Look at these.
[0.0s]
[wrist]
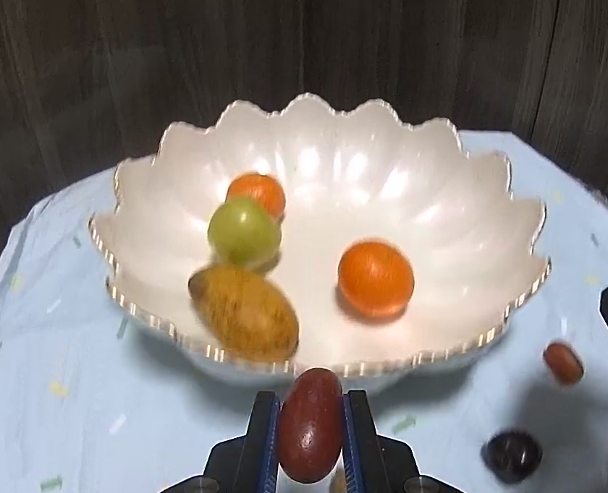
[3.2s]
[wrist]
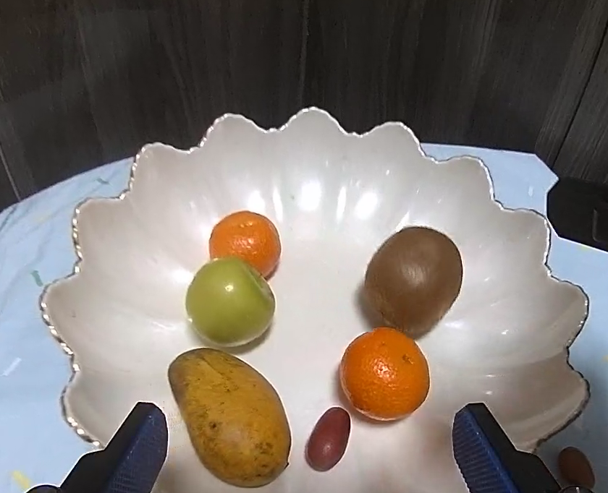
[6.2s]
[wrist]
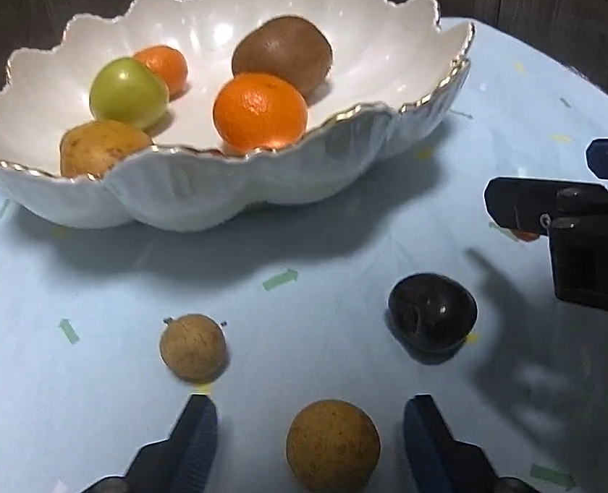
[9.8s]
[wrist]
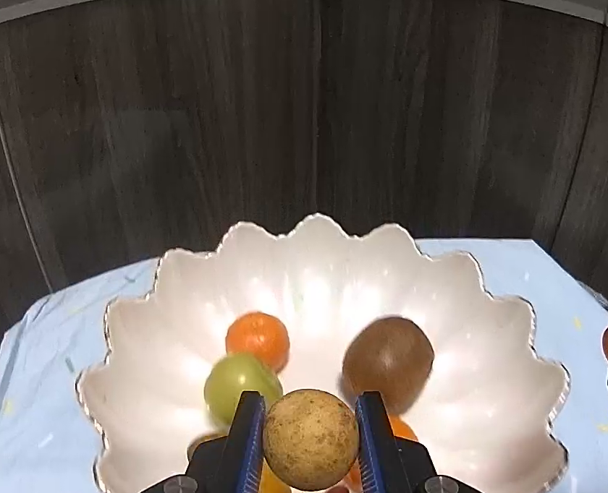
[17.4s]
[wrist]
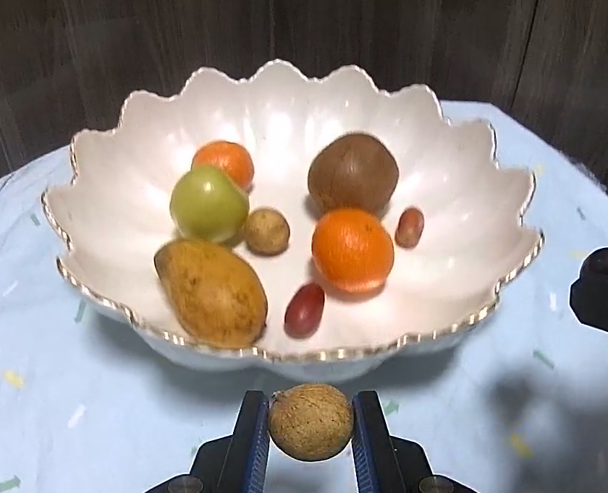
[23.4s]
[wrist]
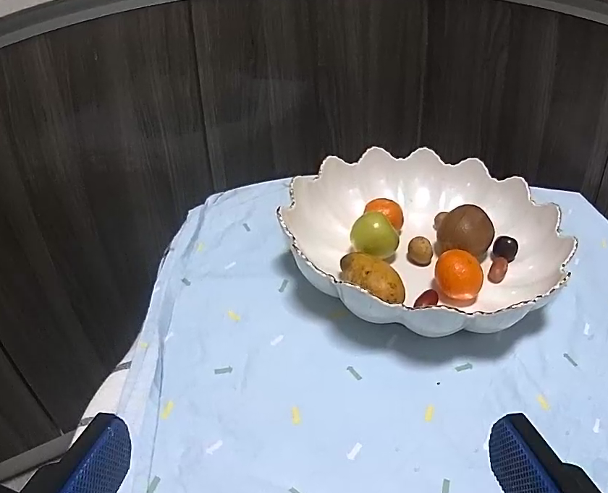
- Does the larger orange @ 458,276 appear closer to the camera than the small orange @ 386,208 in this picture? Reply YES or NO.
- YES
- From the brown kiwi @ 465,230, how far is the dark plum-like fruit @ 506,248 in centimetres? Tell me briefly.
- approx 5.3 centimeters
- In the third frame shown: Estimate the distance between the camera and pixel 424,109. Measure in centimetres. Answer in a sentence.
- It's about 16.2 centimeters away.
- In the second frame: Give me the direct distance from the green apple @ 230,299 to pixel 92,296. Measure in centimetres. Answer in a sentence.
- That's roughly 7.5 centimeters.
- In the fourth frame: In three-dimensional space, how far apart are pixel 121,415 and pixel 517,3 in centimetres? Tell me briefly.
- Estimated: 51.5 centimeters.
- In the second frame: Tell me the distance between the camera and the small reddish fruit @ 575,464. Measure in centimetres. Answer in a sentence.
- The depth is 19.3 centimeters.
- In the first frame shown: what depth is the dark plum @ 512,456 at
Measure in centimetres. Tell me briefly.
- Roughly 17.9 centimeters from the viewpoint.
